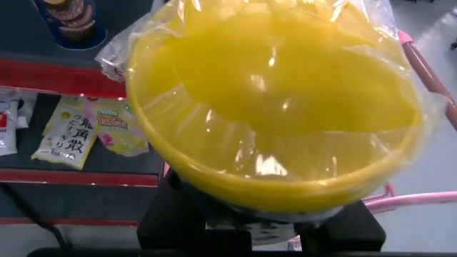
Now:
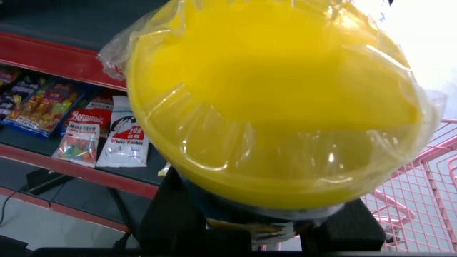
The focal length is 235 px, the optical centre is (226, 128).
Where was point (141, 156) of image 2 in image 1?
[7, 144]
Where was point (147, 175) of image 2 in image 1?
[21, 161]
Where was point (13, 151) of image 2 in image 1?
out of view
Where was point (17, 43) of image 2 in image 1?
out of view
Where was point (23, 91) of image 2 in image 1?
out of view
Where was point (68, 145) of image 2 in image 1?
out of view
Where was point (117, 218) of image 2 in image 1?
[12, 212]
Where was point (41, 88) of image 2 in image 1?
out of view
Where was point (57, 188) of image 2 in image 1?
out of view
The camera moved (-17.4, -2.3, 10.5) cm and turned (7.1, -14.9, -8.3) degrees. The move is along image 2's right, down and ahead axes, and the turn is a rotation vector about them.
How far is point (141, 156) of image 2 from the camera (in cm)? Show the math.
In image 1: (7, 144)
Lens distortion: small
With the camera's turn undone = (7, 144) rotated by (-7.1, 14.9, 8.3) degrees = (98, 146)
Disparity in x = 98 - 141 = -43 px
Pixels from centre = 98 - 226 = -128 px
Depth = (focal length * move right - pixels from centre * move ahead) / disparity = (235 * (-17.4) - (-128) * 10.5) / (-43) = (-4089 - (-1344)) / (-43) = -2745 / (-43) = 63.8 cm
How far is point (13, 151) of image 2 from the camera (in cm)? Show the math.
In image 1: out of view, so can't triangulate
Depth ≈ 67.4 cm
